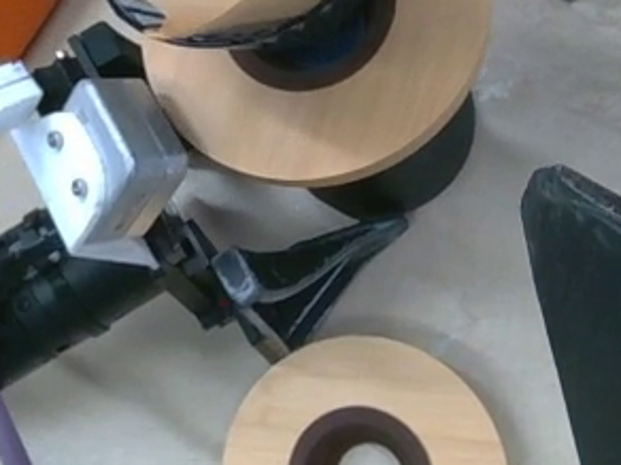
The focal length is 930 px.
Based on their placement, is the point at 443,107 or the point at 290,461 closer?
the point at 443,107

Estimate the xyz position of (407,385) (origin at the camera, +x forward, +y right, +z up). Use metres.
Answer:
(0.393, 0.039, -0.063)

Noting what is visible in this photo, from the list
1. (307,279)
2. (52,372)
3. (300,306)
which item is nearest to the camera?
(307,279)

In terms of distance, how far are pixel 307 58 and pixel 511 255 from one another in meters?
0.164

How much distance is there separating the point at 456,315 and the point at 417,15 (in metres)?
0.165

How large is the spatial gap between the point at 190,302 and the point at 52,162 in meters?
0.110

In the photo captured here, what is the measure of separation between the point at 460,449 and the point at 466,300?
67mm

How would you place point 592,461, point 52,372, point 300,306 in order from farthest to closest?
point 52,372
point 300,306
point 592,461

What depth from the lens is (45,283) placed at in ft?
1.172

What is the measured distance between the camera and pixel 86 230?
0.938 ft

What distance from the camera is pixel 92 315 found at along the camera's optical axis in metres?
0.366

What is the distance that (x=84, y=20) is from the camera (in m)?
0.494

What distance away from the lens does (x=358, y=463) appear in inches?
16.41

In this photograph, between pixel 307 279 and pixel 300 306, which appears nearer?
pixel 307 279

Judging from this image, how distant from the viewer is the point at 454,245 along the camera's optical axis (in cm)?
42.4

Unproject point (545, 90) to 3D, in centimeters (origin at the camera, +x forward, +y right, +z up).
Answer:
(42.5, 10.7, 6.6)

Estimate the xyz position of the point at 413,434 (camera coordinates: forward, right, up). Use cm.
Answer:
(38.9, 4.1, -8.1)

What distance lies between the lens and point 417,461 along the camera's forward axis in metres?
0.388

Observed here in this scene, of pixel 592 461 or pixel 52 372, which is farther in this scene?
pixel 52 372

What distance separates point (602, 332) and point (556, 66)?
1.090 feet

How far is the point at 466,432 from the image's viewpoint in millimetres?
384

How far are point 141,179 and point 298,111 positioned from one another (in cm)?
5.6

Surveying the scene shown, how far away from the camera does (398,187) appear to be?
0.405m
